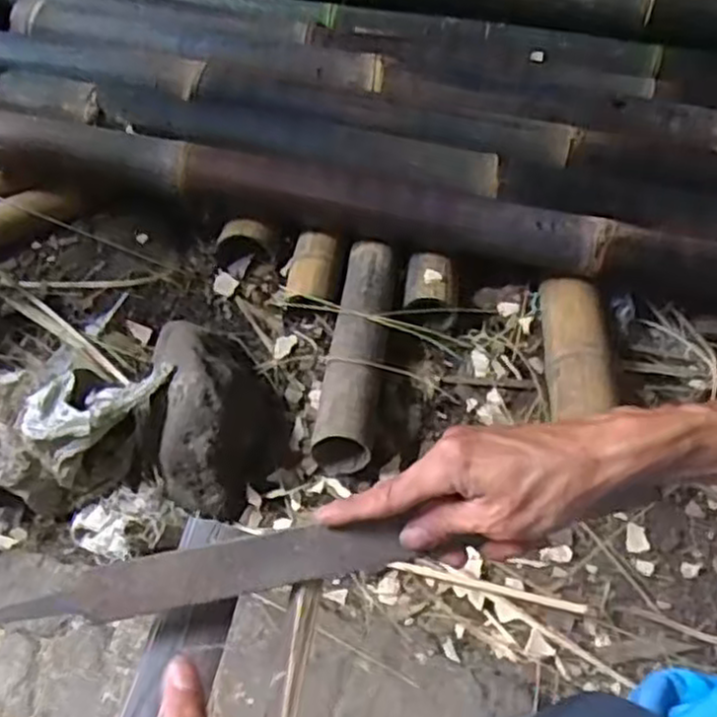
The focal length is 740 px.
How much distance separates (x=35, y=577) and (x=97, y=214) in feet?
1.593

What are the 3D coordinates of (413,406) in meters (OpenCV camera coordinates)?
(0.062, 0.055, 0.838)

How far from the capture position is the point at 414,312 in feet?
2.743

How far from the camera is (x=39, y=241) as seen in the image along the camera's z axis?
3.091 feet

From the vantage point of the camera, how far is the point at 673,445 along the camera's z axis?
335 millimetres

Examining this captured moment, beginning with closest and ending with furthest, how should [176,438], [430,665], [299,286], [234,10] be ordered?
[430,665]
[176,438]
[299,286]
[234,10]

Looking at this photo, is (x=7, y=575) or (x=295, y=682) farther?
(x=7, y=575)

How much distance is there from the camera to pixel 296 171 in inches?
35.39

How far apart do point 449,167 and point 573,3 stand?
366mm

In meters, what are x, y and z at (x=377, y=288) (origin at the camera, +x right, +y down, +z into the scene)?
(0.022, -0.081, 0.857)

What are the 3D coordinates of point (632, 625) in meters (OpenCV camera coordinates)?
(0.260, 0.253, 0.703)

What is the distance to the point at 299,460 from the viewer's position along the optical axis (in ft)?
2.596

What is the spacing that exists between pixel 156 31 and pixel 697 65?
0.767 metres

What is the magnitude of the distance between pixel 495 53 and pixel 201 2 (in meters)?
0.436

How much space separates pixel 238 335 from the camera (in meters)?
0.861

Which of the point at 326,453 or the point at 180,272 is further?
the point at 180,272

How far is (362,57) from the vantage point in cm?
101.9

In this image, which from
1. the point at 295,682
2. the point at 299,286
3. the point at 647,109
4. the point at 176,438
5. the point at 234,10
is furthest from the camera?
the point at 234,10

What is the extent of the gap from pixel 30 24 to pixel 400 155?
21.29 inches

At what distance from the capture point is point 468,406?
846 mm

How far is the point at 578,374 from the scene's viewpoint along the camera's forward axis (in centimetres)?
81.6

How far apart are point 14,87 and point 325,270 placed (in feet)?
1.490

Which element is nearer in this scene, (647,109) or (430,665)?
(430,665)
